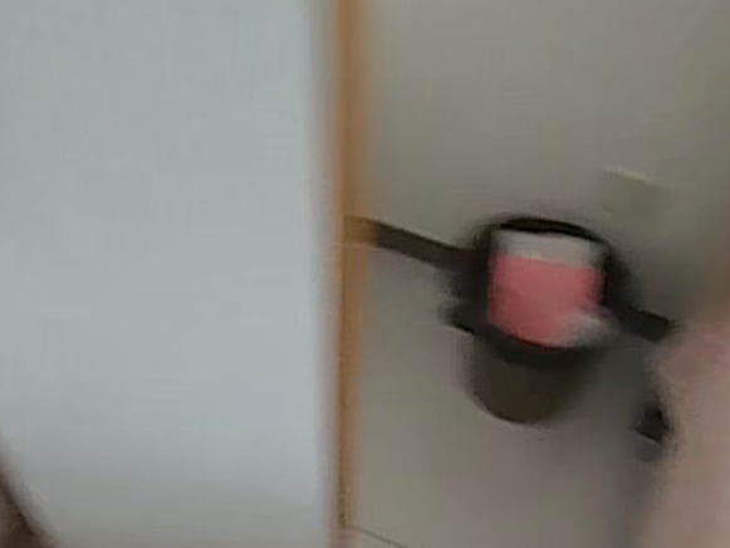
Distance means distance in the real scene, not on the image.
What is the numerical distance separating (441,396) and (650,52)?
0.574 m

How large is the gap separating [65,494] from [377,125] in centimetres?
70.0

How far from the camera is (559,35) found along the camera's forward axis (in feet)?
4.210

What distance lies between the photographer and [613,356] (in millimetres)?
1430

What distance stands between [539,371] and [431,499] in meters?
0.265

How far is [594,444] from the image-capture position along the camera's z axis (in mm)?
1456

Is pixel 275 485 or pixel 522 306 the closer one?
pixel 275 485

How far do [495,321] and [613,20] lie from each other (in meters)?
0.500

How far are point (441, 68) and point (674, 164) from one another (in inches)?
14.52

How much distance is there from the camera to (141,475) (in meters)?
1.271

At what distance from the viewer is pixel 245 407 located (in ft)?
4.207

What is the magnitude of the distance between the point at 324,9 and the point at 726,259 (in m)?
0.662

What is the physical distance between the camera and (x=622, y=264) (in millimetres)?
1393

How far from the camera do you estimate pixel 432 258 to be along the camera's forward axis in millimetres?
1520

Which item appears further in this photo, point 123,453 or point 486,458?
point 486,458

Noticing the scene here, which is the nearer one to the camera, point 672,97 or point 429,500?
point 672,97

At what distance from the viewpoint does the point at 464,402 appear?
1.439 metres

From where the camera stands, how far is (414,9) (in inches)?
54.21

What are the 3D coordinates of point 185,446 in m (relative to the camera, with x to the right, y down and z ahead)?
(-0.243, 0.233, 1.278)

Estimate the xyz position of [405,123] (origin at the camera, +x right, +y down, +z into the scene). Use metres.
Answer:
(0.062, -0.230, 1.454)

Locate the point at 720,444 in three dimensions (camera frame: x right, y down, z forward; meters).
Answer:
(0.394, 0.189, 1.055)
